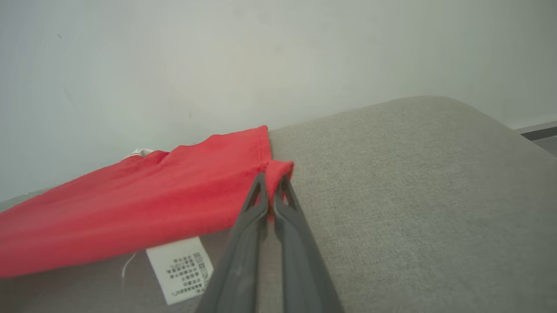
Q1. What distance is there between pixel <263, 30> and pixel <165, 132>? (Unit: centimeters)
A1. A string stretched from pixel <263, 30> to pixel <165, 132> would measure 35.0 cm.

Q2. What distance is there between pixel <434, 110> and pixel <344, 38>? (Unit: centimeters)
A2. A string stretched from pixel <434, 110> to pixel <344, 38> would measure 25.9 cm.

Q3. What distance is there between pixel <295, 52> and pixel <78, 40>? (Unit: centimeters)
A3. A string stretched from pixel <295, 52> to pixel <78, 40> would measure 42.9 cm.

